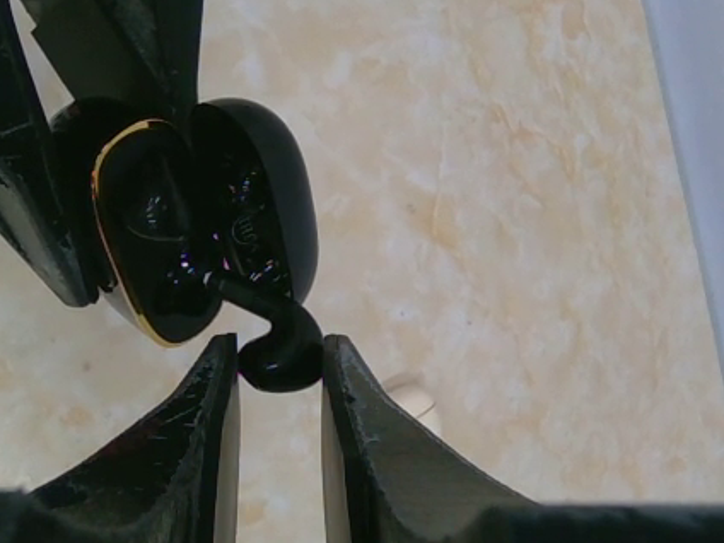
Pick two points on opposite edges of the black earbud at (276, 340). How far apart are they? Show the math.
Physical size ≈ 2.1 cm
Edges: (264, 291), (290, 391)
Size in pixels = sqrt((290 - 264)^2 + (391 - 291)^2) = 103 px
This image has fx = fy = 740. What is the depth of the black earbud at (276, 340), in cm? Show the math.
Distance = focal length * physical size / size in pixels = 740 * 2.1 / 103 = 15.1 cm
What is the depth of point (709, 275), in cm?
61.6
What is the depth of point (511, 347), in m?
0.504
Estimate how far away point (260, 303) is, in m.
0.150
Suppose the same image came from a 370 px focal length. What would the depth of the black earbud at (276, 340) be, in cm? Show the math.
Distance = focal length * physical size / size in pixels = 370 * 2.1 / 103 = 7.5 cm
